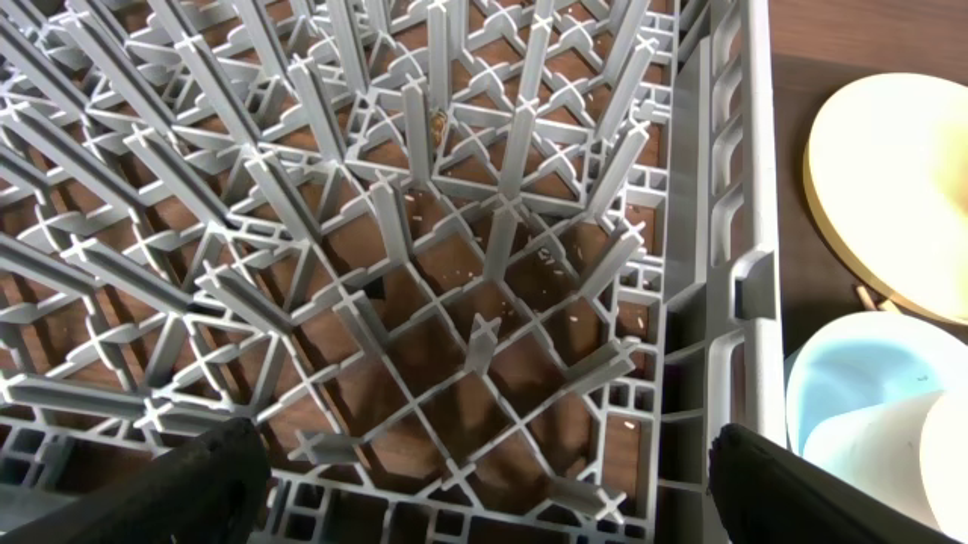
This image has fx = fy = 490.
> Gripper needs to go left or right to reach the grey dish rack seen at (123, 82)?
Confirmed: left.
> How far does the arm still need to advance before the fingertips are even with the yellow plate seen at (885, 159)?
10.4 in forward.
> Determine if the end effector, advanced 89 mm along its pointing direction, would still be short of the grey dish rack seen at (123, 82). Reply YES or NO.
YES
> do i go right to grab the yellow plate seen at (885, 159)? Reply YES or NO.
YES
